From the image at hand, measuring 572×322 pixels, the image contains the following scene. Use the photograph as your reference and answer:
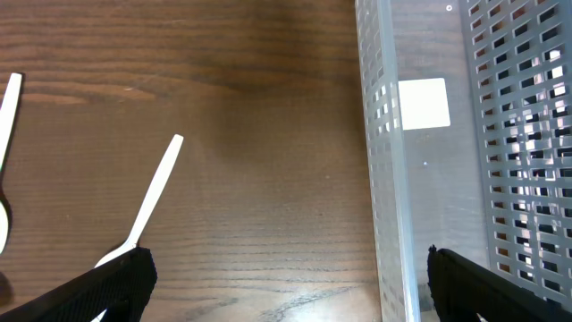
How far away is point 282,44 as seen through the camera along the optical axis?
0.878 feet

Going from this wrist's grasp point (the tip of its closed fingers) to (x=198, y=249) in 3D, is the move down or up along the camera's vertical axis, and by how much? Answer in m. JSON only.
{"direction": "down", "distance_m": 0.043}

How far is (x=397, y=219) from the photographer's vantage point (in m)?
0.177

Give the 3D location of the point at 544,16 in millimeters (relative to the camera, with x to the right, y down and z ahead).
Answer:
(181, -102, 203)

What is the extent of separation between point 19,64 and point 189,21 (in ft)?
0.507

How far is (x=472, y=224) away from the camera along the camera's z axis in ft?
0.870

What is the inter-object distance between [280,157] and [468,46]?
0.206m

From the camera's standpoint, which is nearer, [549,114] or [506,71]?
[549,114]

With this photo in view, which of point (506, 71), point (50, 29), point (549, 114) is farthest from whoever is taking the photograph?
point (50, 29)

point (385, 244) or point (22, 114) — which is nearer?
point (385, 244)

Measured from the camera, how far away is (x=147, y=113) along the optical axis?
25.8 centimetres

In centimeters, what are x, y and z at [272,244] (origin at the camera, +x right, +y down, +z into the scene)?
(-1.4, 7.3, 25.7)

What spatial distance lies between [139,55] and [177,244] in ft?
0.566

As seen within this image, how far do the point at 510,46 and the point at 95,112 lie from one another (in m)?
0.352

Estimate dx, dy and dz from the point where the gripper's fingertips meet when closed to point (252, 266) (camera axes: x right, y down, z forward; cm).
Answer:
(-3.0, 5.9, 16.0)

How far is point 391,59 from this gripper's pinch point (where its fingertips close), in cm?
14.4

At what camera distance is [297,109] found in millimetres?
264

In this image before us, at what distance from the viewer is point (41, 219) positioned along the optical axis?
248 mm

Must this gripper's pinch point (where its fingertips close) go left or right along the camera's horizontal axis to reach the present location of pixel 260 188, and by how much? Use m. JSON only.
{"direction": "left", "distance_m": 0.024}

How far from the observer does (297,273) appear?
256mm

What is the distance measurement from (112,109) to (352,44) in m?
0.227

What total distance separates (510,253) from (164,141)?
313 millimetres

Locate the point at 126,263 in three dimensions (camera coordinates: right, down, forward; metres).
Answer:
(-0.046, 0.029, 0.082)

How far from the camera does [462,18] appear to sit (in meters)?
0.274

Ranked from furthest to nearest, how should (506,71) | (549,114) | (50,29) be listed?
(50,29) > (506,71) > (549,114)

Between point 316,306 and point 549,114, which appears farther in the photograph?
point 316,306

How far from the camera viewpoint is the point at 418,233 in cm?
26.3
